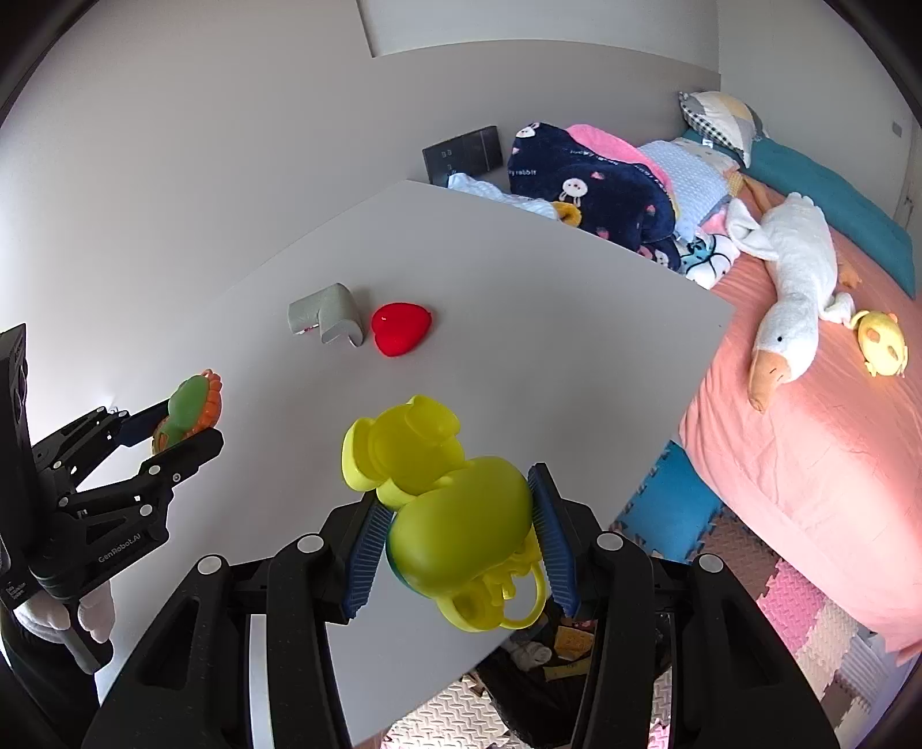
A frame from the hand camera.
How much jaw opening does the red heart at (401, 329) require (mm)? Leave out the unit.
45
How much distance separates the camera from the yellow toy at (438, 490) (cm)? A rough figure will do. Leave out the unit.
10
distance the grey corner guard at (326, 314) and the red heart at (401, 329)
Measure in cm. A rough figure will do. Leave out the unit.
7
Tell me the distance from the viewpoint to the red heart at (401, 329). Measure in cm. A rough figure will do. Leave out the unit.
26
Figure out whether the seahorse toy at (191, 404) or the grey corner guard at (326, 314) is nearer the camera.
seahorse toy
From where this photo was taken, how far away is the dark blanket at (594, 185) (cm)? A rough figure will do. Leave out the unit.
44
